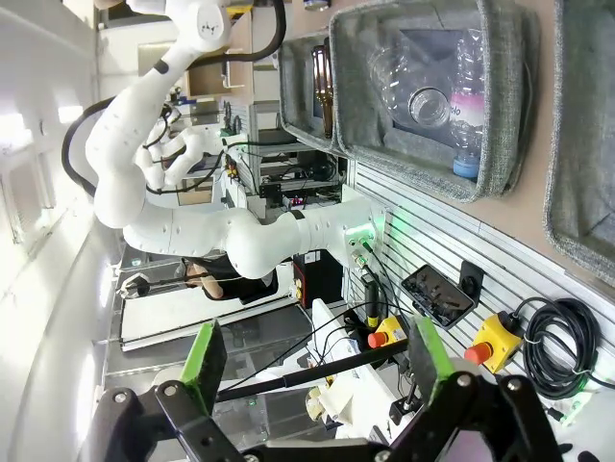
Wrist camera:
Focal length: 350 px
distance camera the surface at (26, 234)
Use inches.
~93.4 inches
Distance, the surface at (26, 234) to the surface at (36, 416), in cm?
~157.7 centimeters
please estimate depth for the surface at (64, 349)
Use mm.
~2552 millimeters
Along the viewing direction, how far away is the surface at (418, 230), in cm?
~76.5 centimeters
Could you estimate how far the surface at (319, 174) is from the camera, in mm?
~2340 millimeters
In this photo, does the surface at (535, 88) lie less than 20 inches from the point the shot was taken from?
yes
